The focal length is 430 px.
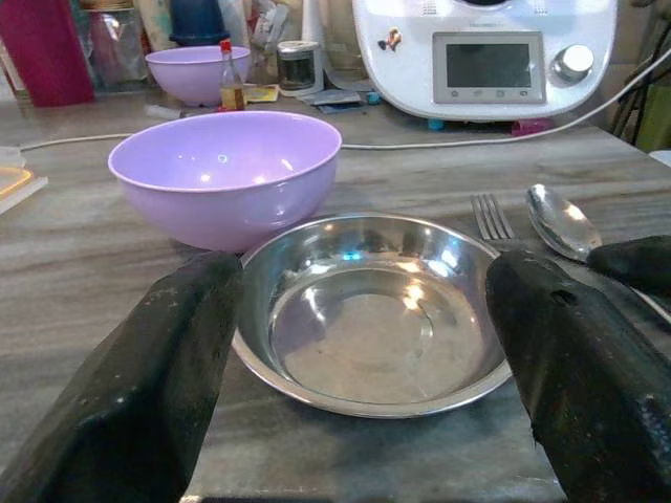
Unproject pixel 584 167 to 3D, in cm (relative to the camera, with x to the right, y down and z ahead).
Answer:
(23.0, -7.5, 39.6)

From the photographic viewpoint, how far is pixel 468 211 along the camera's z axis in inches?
12.70

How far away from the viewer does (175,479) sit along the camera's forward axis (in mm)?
67

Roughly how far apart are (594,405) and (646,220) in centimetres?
31.5

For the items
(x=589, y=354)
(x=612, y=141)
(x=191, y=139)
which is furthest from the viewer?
(x=612, y=141)

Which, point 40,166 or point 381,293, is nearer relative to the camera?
point 381,293

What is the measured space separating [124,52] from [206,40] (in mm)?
131

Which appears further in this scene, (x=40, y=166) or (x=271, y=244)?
(x=40, y=166)

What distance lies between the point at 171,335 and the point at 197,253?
8.85 inches

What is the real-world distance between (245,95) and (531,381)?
0.60 meters

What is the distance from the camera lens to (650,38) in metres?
0.67

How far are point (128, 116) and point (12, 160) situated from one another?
0.605ft

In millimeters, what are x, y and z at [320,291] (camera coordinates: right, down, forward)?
(-10, 24, 234)

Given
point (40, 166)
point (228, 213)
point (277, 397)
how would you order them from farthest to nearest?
point (40, 166) > point (228, 213) > point (277, 397)

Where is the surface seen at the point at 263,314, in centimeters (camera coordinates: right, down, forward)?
(-3.7, 3.3, 21.1)

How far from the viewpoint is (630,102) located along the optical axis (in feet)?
2.28

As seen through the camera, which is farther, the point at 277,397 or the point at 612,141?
the point at 612,141

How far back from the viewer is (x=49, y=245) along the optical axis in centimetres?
29.2

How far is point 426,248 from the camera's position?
0.797 ft

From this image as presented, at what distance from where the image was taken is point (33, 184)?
1.148 ft

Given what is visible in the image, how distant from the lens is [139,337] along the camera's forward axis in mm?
62

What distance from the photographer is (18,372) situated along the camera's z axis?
200mm

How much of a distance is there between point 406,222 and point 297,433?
13.1cm
